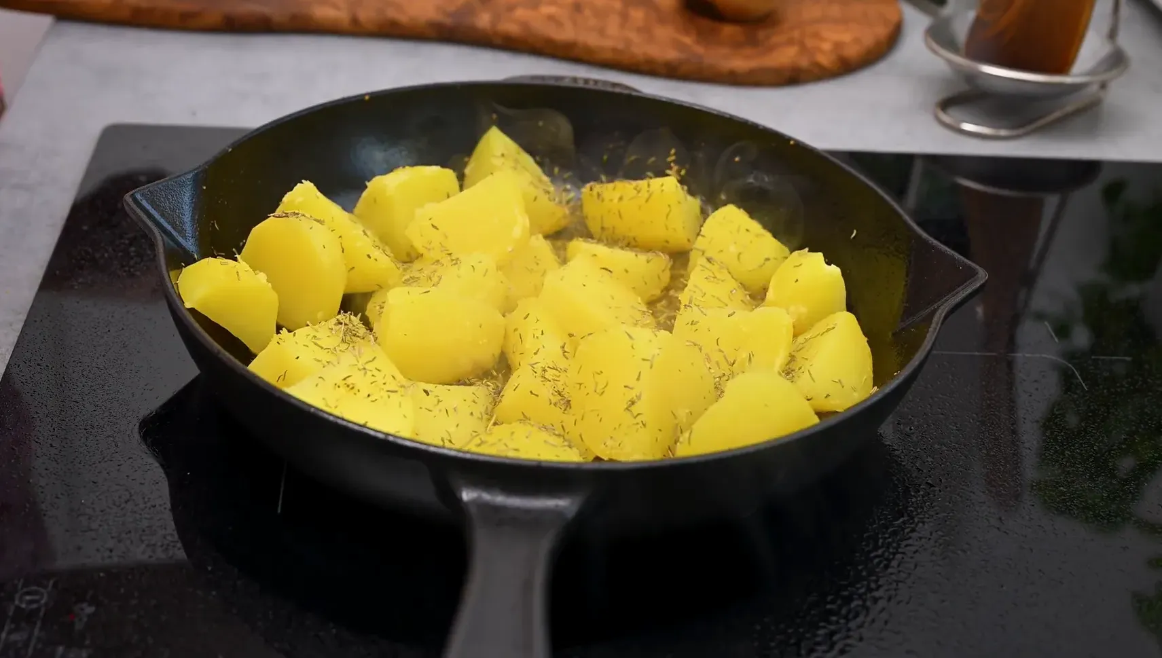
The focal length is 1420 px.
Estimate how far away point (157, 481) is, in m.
0.50
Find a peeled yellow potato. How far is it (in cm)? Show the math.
Position in the image: (636, 392)
Opposite edges: (570, 414), (705, 369)
Span in the image = √((705 - 570)² + (414 - 369)²) = 142 px
Actual span ≈ 4.8 cm
Distance from the camera = focal length × actual span / span in the image = 1420 × 4.8 / 142 = 48.0 cm
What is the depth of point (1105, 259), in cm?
68.5
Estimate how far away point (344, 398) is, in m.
0.46
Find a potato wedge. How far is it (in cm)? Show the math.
Position in the image: (318, 351)
Opposite edges: (250, 362), (374, 342)
Span in the image = √((374 - 250)² + (362 - 342)²) = 126 px
Actual span ≈ 4.3 cm
Distance from the camera = focal length × actual span / span in the image = 1420 × 4.3 / 126 = 48.5 cm
